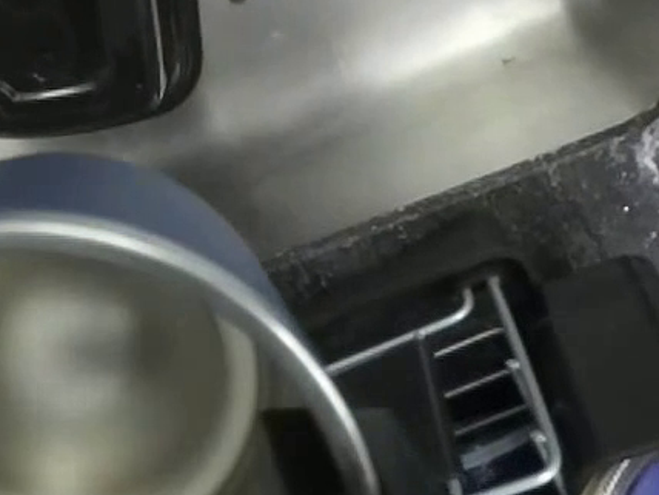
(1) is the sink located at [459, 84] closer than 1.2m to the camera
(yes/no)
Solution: Yes.
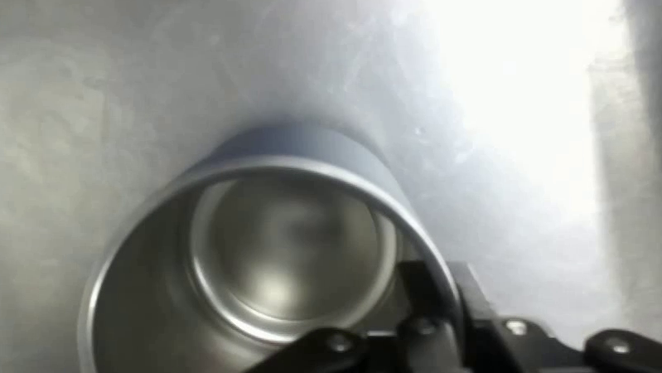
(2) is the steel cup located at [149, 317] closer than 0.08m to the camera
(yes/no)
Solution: No.
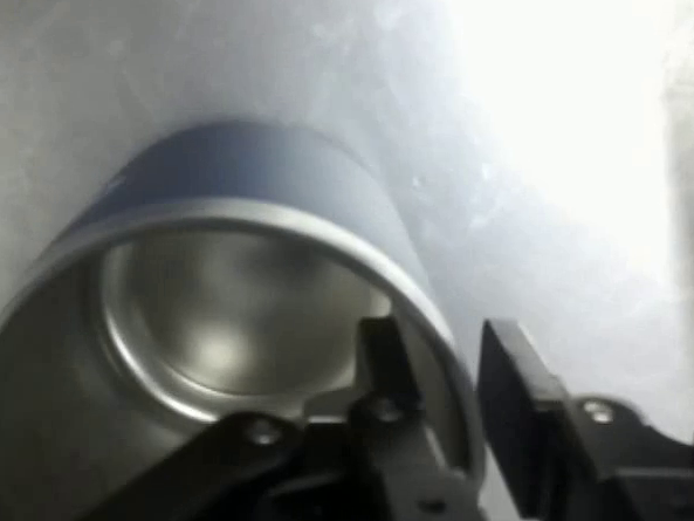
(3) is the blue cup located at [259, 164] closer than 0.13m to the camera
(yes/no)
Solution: No.
